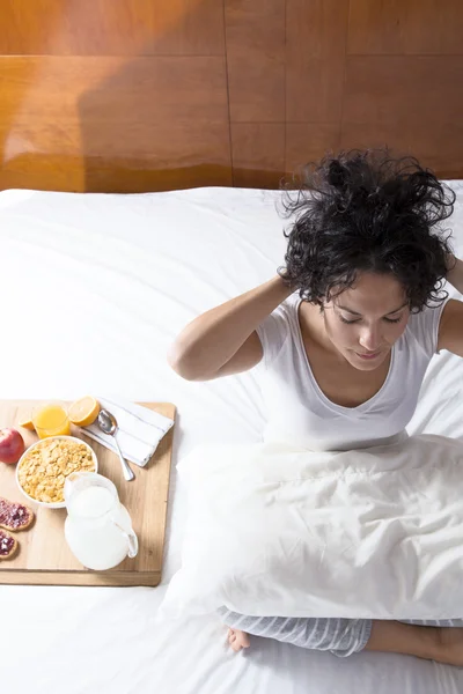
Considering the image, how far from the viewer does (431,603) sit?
1.12 metres

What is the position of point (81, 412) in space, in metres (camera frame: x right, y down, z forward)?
(-0.28, 0.12, 1.40)

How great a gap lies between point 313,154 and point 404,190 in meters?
1.13

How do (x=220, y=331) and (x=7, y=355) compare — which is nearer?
(x=220, y=331)

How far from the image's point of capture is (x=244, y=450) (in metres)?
1.27

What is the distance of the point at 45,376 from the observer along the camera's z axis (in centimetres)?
162

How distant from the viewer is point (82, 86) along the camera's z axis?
1.95 m

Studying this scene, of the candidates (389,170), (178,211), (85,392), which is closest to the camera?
(389,170)

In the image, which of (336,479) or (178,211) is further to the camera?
(178,211)

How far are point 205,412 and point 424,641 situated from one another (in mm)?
595

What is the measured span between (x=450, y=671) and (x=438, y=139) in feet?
4.43

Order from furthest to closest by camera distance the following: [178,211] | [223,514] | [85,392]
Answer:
[178,211] > [85,392] > [223,514]

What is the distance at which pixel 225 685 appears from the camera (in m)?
1.19

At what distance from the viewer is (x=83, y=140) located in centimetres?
205

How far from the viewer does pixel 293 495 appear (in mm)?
1188

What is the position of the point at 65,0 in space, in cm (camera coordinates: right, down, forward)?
(-39, -82, 180)

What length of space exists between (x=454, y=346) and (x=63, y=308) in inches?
37.1

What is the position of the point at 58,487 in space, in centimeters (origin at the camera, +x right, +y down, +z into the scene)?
(-29, 24, 129)

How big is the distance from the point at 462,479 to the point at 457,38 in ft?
3.78

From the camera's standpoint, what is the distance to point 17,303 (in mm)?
1780

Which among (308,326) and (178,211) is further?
(178,211)

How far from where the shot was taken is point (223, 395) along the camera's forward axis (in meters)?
1.57

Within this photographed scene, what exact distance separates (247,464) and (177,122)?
43.6 inches
